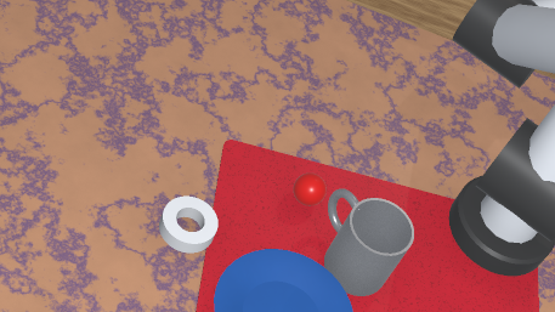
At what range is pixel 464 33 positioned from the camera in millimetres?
1493

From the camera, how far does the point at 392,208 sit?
4.273 ft

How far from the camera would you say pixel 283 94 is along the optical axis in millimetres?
1473

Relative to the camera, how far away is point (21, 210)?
1.263 m

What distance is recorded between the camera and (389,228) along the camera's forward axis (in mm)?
1325

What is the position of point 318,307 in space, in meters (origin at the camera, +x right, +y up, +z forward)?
(0.045, -0.165, 1.291)

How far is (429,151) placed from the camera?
1.487m

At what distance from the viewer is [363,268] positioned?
1.279 m

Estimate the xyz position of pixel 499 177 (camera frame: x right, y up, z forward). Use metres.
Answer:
(0.246, -0.024, 1.320)

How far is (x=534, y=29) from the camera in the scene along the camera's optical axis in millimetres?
1369
